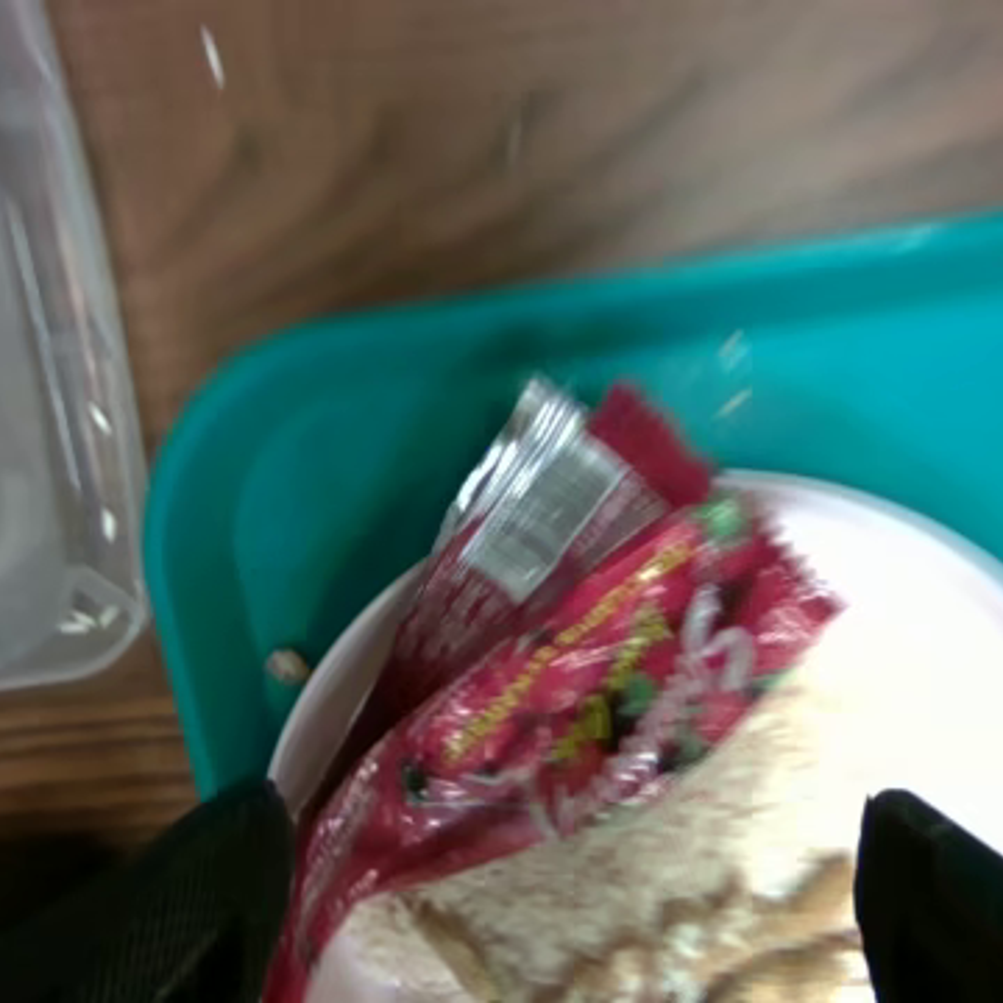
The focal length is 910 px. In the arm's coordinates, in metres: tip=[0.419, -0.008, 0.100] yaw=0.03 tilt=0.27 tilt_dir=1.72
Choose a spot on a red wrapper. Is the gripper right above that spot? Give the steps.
Red wrapper: at (594, 706)
Where the gripper would land: (583, 626)
Gap right in the image ≈ 0.002 m
Gap up in the image ≈ -0.017 m
Image right, in the arm's axes = (cos(yaw), sin(yaw)) = (cos(0.03), sin(0.03)) = (1.000, 0.030)
Image up, in the arm's axes = (-sin(yaw), cos(yaw)) = (-0.030, 1.000)
Move = gap right × image right + gap up × image up = 0.002 × (1.000, 0.030) + (-0.017) × (-0.030, 1.000) = (0.003, -0.017) m
Goal = tip + move = (0.419, -0.008) + (0.003, -0.017) = (0.422, -0.025) m
Distance to move = √(0.003² + (-0.017)²) = 0.017 m
Lined up (within 0.02 m)? 0.017 < 0.02, so yes
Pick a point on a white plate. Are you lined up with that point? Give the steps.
White plate: at (998, 734)
Where the gripper would land: (583, 626)
Gap right in the image ≈ 0.089 m
Gap up in the image ≈ -0.033 m
Image right, in the arm's axes = (cos(yaw), sin(yaw)) = (cos(0.03), sin(0.03)) = (1.000, 0.030)
Image up, in the arm's axes = (-sin(yaw), cos(yaw)) = (-0.030, 1.000)
Move = gap right × image right + gap up × image up = 0.089 × (1.000, 0.030) + (-0.033) × (-0.030, 1.000) = (0.090, -0.030) m
Goal = tip + move = (0.419, -0.008) + (0.090, -0.030) = (0.509, -0.038) m
Distance to move = √(0.090² + (-0.030)²) = 0.095 m
Lined up (within 0.02 m)? 0.095 ≥ 0.02, so no
